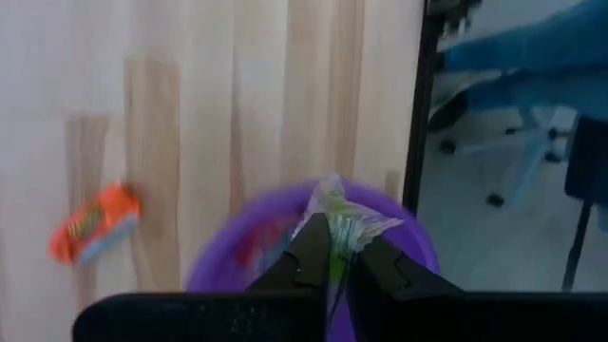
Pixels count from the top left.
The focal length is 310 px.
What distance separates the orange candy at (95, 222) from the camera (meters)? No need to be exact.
about 0.25 m
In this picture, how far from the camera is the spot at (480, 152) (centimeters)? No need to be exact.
about 136 cm
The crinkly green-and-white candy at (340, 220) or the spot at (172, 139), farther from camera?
the spot at (172, 139)
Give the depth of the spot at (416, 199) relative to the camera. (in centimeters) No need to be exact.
about 35 cm
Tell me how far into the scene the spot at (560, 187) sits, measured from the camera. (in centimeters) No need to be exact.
about 155 cm
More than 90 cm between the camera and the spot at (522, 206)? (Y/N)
Y
